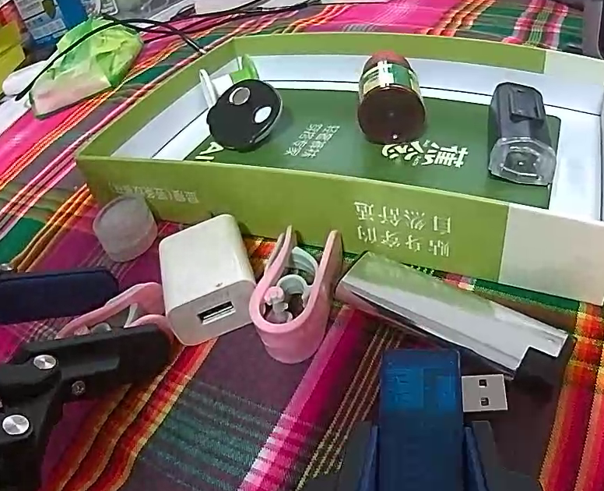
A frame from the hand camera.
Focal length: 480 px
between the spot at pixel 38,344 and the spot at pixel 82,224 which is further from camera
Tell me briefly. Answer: The spot at pixel 82,224 is the more distant one.
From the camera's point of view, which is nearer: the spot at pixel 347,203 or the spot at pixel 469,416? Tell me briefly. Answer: Pretty sure it's the spot at pixel 469,416.
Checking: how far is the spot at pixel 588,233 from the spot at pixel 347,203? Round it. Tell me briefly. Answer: Around 8 centimetres.
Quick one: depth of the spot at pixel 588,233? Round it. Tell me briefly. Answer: Somewhere near 12 centimetres.
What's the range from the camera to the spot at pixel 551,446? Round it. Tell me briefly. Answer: Roughly 11 centimetres.
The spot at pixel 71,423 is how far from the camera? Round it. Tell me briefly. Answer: Close to 15 centimetres.
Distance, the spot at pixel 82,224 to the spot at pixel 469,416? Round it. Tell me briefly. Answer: It's about 21 centimetres.
